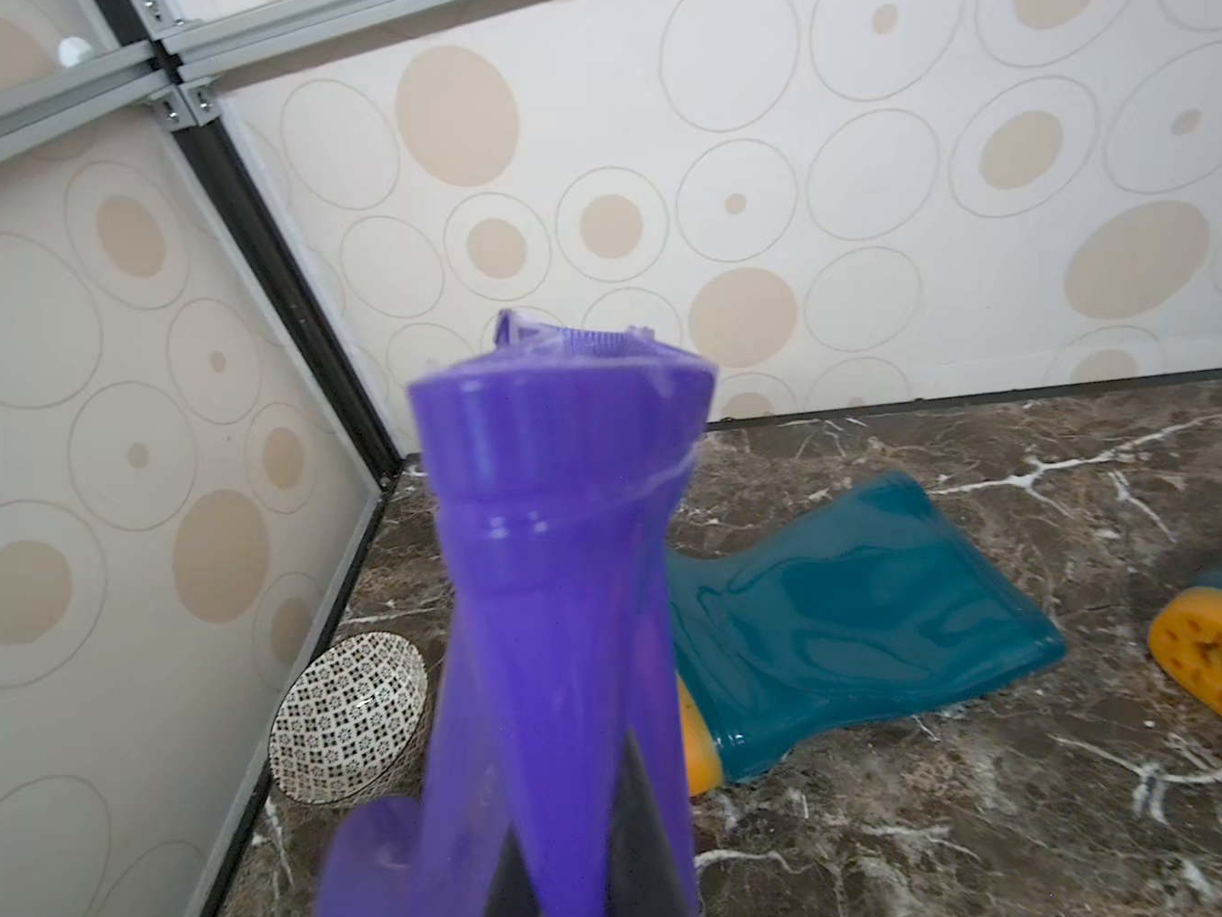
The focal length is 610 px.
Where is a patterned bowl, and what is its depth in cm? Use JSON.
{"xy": [352, 716], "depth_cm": 44.1}
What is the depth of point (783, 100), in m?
0.48
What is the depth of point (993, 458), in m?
0.54
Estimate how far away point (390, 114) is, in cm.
51.7
